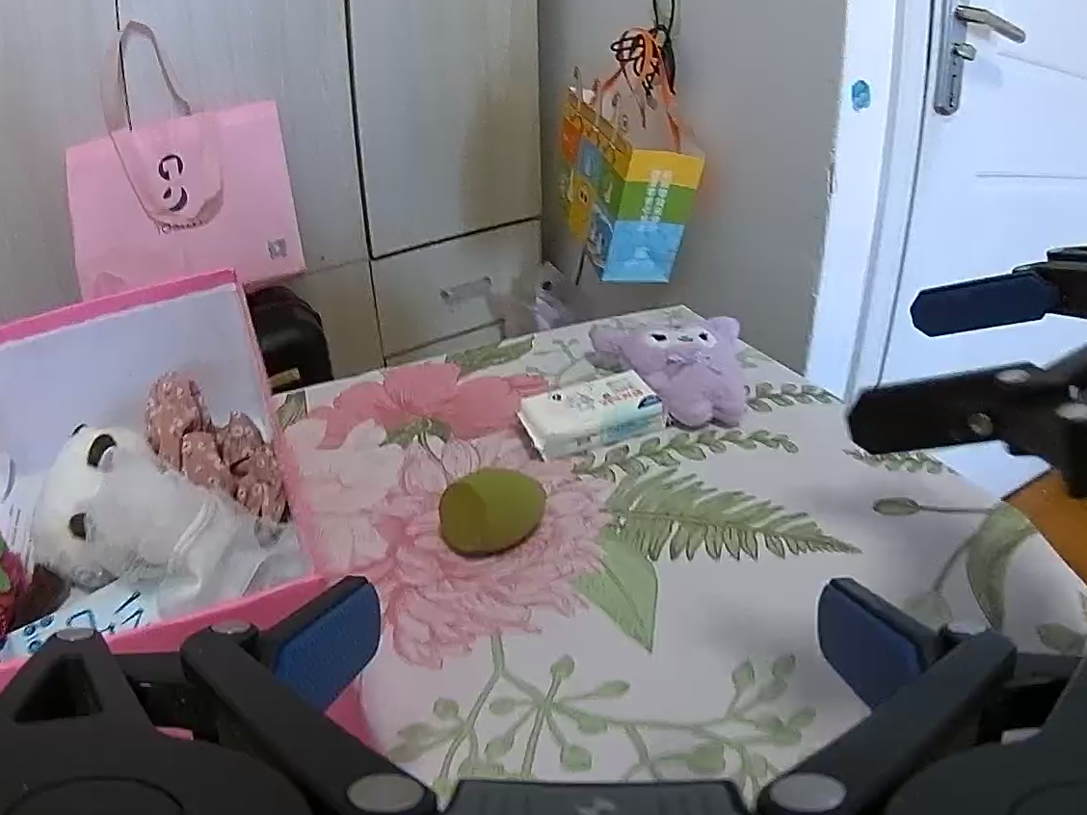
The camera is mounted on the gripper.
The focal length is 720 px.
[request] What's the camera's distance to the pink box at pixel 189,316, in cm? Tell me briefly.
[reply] The camera is 37.7 cm from the pink box at pixel 189,316.
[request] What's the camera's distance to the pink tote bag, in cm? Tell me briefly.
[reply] The camera is 81.0 cm from the pink tote bag.
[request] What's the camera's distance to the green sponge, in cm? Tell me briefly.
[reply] The camera is 33.4 cm from the green sponge.
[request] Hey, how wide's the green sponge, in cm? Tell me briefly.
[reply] Roughly 5.1 cm.
